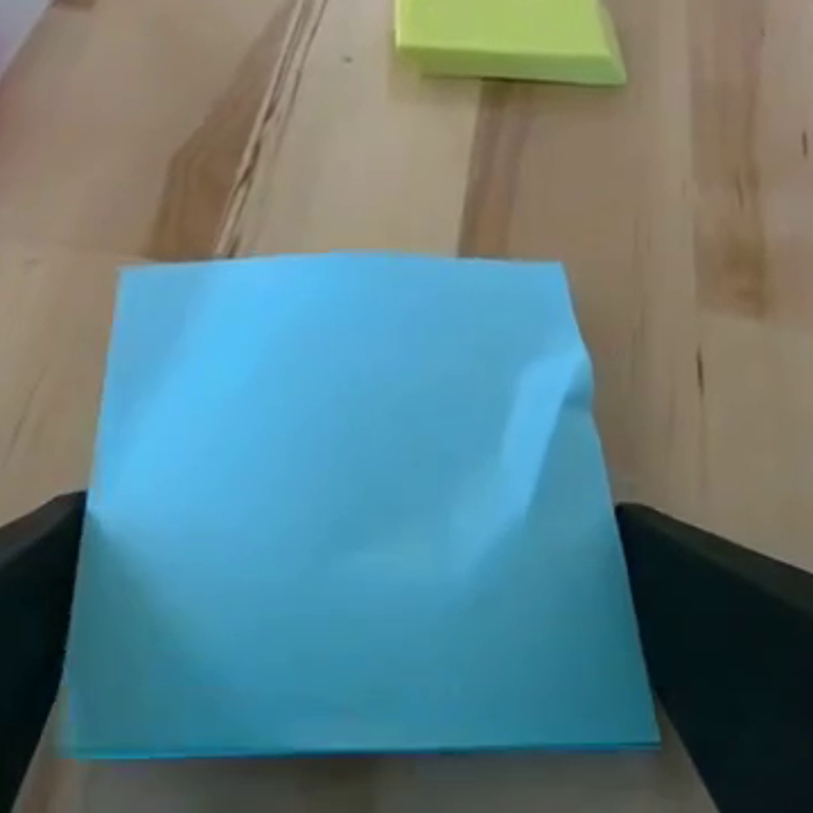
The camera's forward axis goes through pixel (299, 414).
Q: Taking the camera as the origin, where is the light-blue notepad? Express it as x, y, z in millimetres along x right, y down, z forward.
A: [5, 5, 97]
